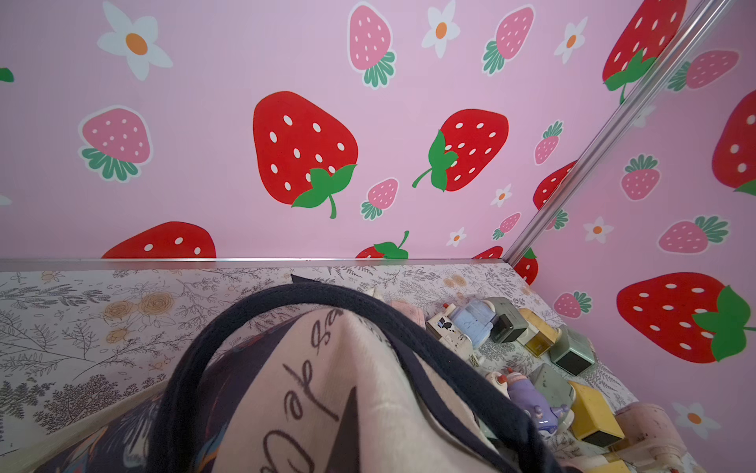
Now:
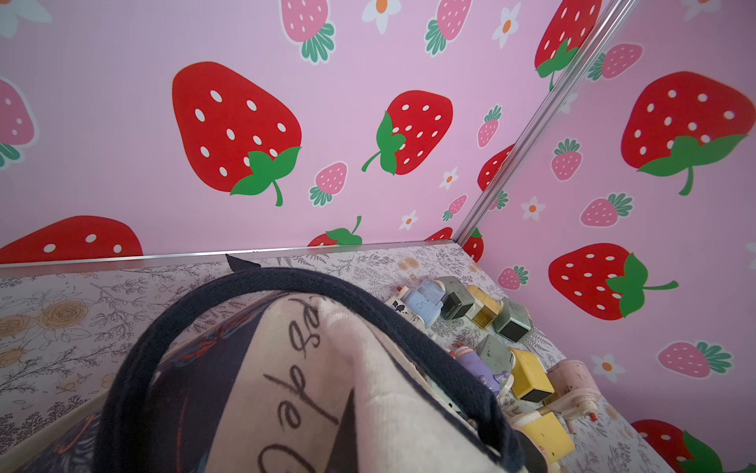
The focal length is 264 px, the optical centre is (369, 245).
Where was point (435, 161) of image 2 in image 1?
[487, 177]
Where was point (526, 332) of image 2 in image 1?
[588, 366]
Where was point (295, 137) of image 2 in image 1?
[352, 155]
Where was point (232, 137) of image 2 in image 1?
[297, 156]
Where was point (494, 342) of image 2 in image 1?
[551, 372]
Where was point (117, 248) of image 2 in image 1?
[197, 250]
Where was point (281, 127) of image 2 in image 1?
[340, 146]
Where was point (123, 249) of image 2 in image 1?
[201, 251]
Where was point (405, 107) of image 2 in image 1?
[459, 125]
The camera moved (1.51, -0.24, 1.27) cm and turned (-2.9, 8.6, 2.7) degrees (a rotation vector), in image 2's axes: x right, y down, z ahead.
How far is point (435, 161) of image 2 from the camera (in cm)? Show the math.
Same point in image 1: (487, 177)
Lens distortion: small
Corrected for the turn = (487, 177) rotated by (2.9, -8.6, -2.7) degrees = (440, 162)
Parallax in x = 440 - 435 = 5 px, too small to triangulate
Estimated depth ≈ 60.0 cm
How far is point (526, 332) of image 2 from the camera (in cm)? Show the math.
Same point in image 1: (588, 366)
Lens distortion: small, but non-square pixels can throw off triangulation
Estimated depth ≈ 55.5 cm
